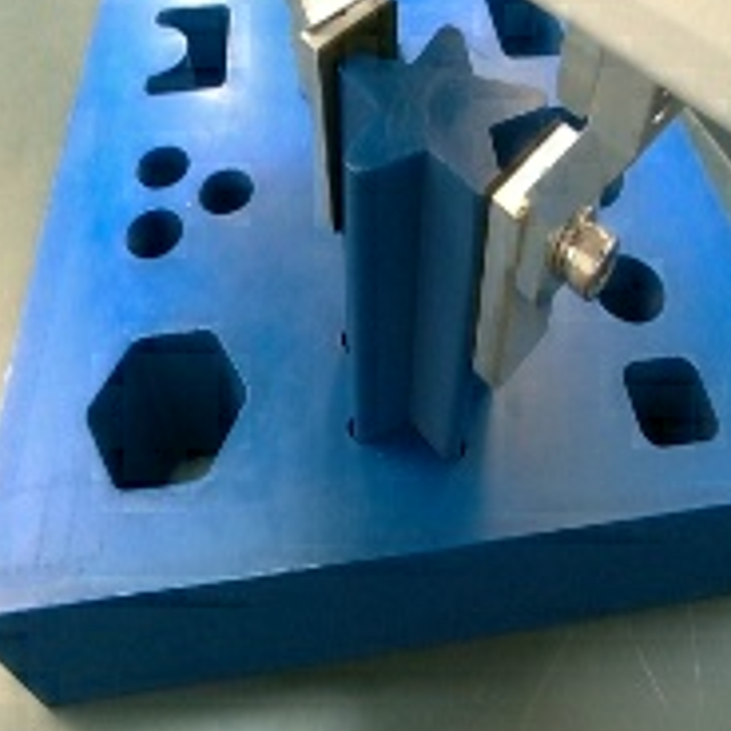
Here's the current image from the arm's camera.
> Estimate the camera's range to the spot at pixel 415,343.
approximately 0.145 meters
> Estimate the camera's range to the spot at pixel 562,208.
approximately 0.106 meters
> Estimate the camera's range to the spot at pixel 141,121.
approximately 0.239 meters
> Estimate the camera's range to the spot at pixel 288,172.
approximately 0.221 meters
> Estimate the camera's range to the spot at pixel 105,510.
approximately 0.160 meters
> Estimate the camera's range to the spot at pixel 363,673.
approximately 0.185 meters
